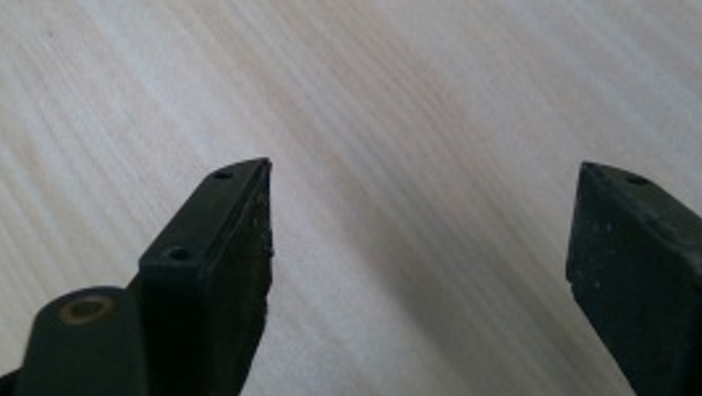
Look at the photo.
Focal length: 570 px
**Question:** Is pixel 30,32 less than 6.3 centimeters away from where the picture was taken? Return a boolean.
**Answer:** False

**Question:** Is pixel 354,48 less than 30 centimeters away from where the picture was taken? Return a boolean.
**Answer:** True

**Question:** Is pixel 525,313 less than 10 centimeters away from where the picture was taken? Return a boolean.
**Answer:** False

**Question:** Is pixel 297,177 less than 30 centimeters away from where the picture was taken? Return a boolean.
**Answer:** True

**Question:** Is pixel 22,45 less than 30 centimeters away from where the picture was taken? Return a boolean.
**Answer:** True

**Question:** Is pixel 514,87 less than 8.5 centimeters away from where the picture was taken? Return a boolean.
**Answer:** False

